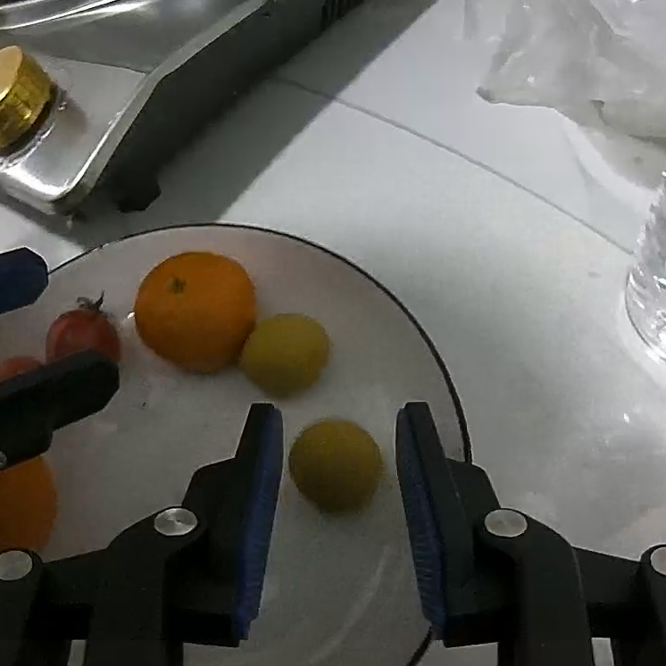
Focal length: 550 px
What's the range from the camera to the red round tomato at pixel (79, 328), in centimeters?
Approximately 16.8 centimeters.

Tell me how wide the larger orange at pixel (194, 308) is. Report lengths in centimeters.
About 3.8 centimeters.

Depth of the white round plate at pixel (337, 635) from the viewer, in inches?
I'd estimate 4.8 inches.

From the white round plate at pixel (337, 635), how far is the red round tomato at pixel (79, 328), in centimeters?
12.3 centimeters or so.

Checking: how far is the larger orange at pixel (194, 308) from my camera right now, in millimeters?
Maybe 161 millimeters.

